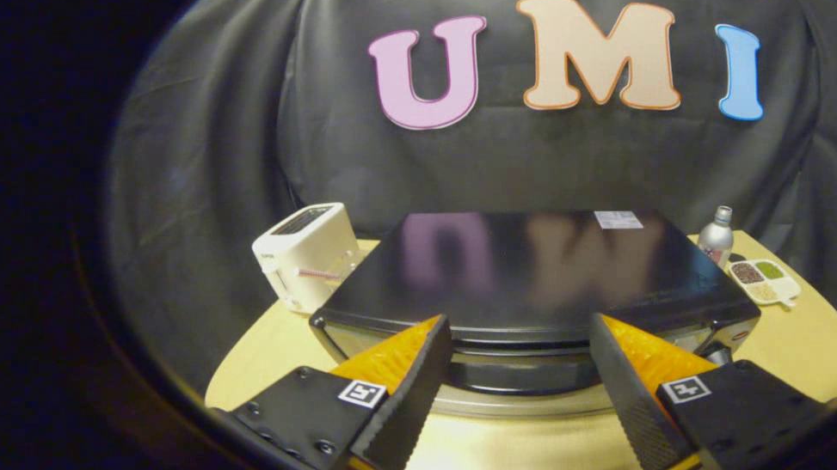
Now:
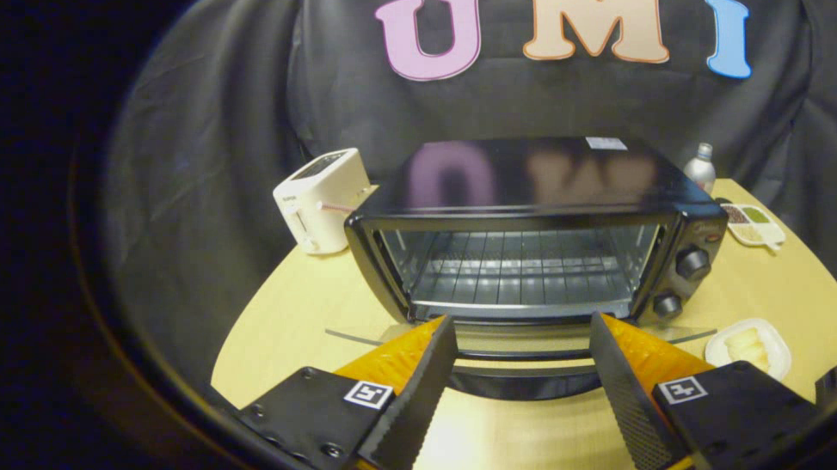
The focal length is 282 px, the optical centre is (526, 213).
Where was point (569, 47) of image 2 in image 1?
[573, 95]
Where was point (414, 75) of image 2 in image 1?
[407, 122]
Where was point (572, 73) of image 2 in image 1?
[576, 123]
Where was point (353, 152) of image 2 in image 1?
[339, 208]
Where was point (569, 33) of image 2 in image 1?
[573, 78]
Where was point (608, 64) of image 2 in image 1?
[615, 112]
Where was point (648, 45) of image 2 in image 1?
[658, 90]
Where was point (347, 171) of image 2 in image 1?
[331, 230]
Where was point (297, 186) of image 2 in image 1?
[276, 244]
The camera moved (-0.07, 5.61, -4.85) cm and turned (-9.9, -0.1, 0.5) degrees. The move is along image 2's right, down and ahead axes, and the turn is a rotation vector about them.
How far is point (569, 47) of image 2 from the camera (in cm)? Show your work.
Match in image 1: (573, 95)
Lens distortion: too large to triangulate
Depth by eye ≈ 53.2 cm
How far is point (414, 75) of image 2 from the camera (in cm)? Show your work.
Match in image 1: (407, 122)
Lens distortion: too large to triangulate
Depth by eye ≈ 57.6 cm
